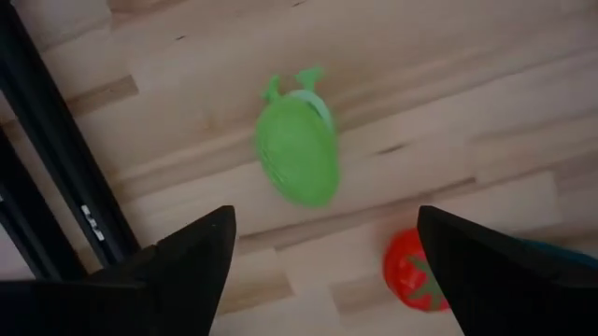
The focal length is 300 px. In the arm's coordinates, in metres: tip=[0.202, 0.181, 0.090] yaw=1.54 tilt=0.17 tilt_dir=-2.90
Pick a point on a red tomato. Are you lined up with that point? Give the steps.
Red tomato: at (416, 272)
Where the gripper would land: (324, 182)
Offset right in the picture ≈ 0.058 m
Offset up in the picture ≈ -0.056 m
Picture right, in the arm's axes = (cos(yaw), sin(yaw)) = (cos(1.54), sin(1.54)) = (0.031, 1.000)
Picture up, in the arm's axes = (-sin(yaw), cos(yaw)) = (-1.000, 0.031)
Move = offset right × picture right + offset up × picture up = 0.058 × (0.031, 1.000) + (-0.056) × (-1.000, 0.031) = (0.058, 0.056) m
New position = tip + move = (0.202, 0.181) + (0.058, 0.056) = (0.260, 0.237) m
Length of the move = √(0.058² + 0.056²) = 0.081 m
Lined up (within 0.02 m)? 0.081 ≥ 0.02, so no
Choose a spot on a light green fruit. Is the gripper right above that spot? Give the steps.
Light green fruit: at (297, 154)
Where the gripper would land: (324, 182)
Offset right in the picture ≈ -0.016 m
Offset up in the picture ≈ 0.017 m
Picture right, in the arm's axes = (cos(yaw), sin(yaw)) = (cos(1.54), sin(1.54)) = (0.031, 1.000)
Picture up, in the arm's axes = (-sin(yaw), cos(yaw)) = (-1.000, 0.031)
Move = offset right × picture right + offset up × picture up = -0.016 × (0.031, 1.000) + 0.017 × (-1.000, 0.031) = (-0.017, -0.015) m
New position = tip + move = (0.202, 0.181) + (-0.017, -0.015) = (0.185, 0.166) m
Length of the move = √((-0.017)² + (-0.015)²) = 0.023 m
Lined up (within 0.02 m)? 0.023 ≥ 0.02, so no
